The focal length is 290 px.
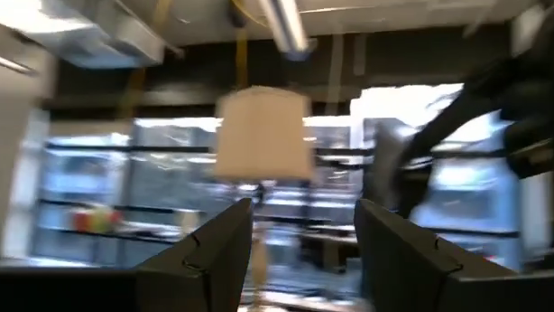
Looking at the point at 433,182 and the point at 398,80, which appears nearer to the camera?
the point at 433,182

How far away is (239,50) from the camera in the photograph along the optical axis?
385.9 centimetres

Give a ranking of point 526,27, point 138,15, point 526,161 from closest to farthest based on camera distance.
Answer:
1. point 526,161
2. point 526,27
3. point 138,15

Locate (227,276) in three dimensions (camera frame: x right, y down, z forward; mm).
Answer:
(-12, 30, 72)

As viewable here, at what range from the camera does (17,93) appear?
4110 millimetres

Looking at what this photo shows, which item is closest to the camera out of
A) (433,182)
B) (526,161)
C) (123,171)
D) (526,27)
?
(526,161)

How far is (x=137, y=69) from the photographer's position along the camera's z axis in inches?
163.60

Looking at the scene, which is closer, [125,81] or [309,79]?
[309,79]

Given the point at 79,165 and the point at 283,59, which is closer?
the point at 283,59

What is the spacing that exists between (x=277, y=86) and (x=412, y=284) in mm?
3757

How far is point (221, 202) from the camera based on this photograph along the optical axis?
368.8cm

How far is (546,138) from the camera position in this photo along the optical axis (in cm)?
30.7

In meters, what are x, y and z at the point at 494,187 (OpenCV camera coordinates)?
(2.347, 0.340, 3.121)

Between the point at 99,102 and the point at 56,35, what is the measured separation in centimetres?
107.4

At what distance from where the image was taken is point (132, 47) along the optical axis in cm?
350.5

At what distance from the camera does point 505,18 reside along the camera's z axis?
125.80 inches

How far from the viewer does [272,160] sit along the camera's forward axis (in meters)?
0.630

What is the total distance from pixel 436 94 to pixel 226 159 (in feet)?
10.983

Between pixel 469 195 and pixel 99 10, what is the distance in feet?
14.742

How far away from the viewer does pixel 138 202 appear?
3.971 metres

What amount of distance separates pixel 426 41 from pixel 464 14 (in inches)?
17.07

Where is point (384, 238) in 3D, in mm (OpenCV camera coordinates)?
(30, 23, 82)

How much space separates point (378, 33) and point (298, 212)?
236.9 cm
